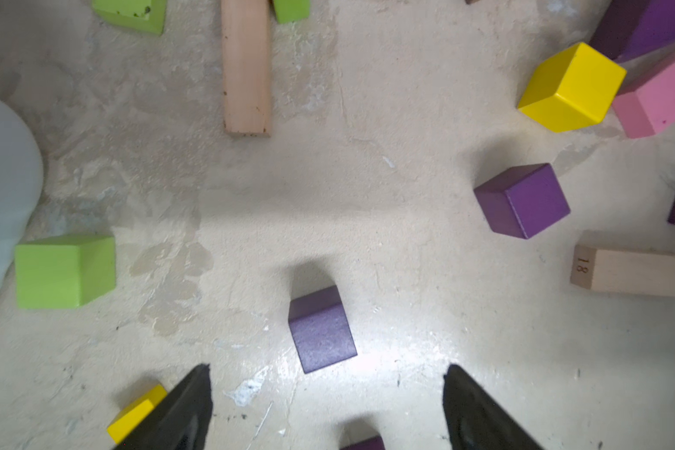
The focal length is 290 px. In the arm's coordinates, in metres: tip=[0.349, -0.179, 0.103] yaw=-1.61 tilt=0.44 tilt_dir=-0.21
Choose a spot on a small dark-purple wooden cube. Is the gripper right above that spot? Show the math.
Small dark-purple wooden cube: pixel (322, 329)
Where the gripper would land: (321, 312)
Gap right in the image ≈ 0.000 m
Gap up in the image ≈ -0.008 m
Image right, in the arm's axes = (cos(yaw), sin(yaw)) = (cos(-1.61), sin(-1.61)) = (-0.039, -0.999)
Image up, in the arm's axes = (-sin(yaw), cos(yaw)) = (0.999, -0.039)
Move = gap right · image right + gap up · image up = 0.000 · (-0.039, -0.999) + (-0.008) · (0.999, -0.039) = (-0.008, 0.000) m
New position = tip + move = (0.349, -0.179) + (-0.008, 0.000) = (0.341, -0.179) m
Distance to move = √((-0.008)² + 0.000²) = 0.008 m
Lined up (within 0.02 m)? 0.008 < 0.02, so yes
